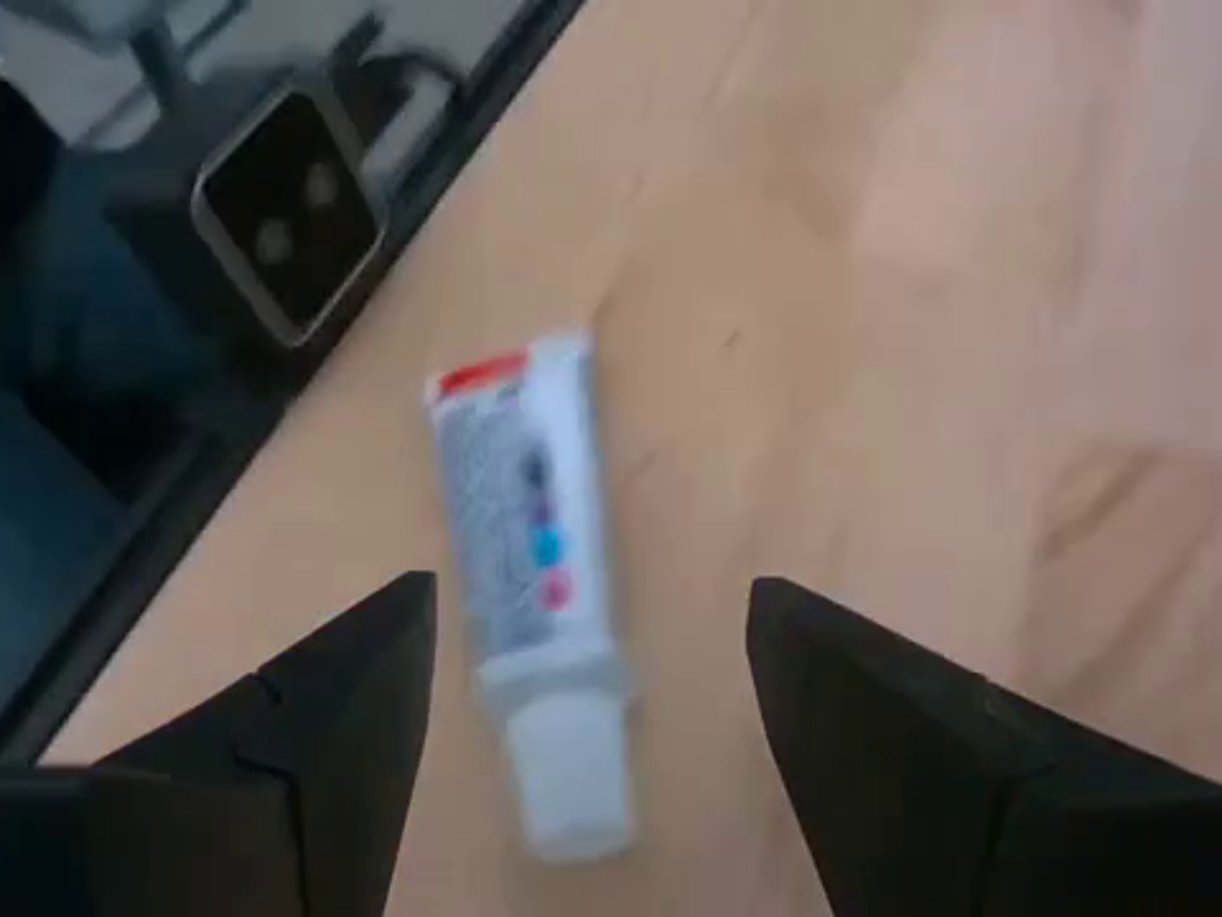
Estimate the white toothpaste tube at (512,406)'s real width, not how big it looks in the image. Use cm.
Just about 2.4 cm.
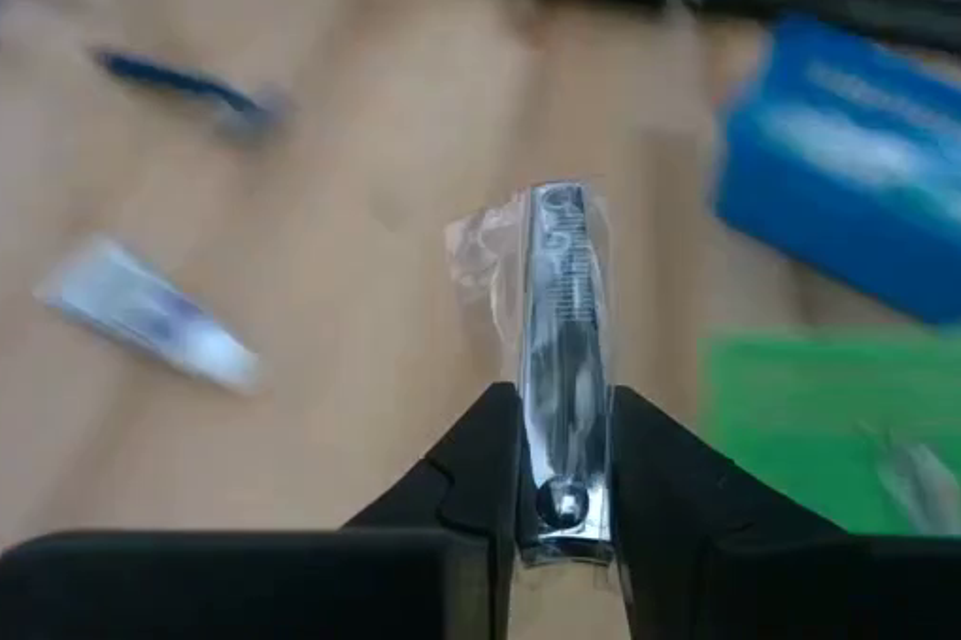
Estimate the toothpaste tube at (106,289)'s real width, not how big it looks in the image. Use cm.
Just about 2.7 cm.
